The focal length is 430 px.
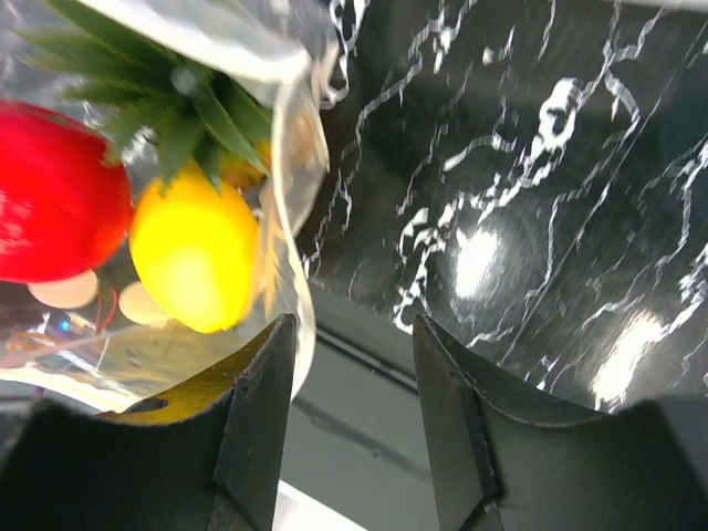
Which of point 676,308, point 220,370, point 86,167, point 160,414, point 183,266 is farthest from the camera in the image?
point 676,308

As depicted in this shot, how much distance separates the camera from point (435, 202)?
310mm

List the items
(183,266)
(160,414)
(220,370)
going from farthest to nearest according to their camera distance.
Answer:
(183,266) > (220,370) > (160,414)

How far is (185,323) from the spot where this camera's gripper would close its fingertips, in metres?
0.115

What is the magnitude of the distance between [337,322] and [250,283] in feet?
0.409

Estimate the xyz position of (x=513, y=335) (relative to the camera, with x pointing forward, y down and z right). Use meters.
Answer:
(0.311, 0.047, 0.112)

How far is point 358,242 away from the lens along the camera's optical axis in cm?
32.3

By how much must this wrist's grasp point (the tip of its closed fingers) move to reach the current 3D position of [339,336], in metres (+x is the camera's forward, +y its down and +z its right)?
(0.184, 0.032, -0.013)

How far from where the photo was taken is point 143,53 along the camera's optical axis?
0.184 m

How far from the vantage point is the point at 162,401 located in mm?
78

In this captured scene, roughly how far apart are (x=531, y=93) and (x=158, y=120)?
0.774 ft

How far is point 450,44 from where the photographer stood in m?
0.297

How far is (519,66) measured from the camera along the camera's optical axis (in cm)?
29.1

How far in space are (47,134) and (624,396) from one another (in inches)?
14.45

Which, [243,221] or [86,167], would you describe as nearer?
[86,167]

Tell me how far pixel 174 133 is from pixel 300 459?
26.6 cm

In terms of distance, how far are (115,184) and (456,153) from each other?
215 millimetres

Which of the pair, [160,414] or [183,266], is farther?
[183,266]

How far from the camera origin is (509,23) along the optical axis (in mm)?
290

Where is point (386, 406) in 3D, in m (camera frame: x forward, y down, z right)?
(0.331, 0.104, 0.022)

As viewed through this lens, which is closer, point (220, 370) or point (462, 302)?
point (220, 370)

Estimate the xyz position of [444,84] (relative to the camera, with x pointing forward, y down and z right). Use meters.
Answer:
(0.301, -0.129, 0.060)

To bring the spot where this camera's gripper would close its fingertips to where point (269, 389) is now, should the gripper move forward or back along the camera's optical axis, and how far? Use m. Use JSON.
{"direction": "back", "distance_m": 0.043}

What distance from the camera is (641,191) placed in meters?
0.287

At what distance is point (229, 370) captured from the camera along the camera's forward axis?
0.095m

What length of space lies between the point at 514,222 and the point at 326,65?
0.176 meters

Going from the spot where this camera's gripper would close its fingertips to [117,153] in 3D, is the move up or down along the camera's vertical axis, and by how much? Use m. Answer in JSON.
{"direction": "up", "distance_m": 0.068}
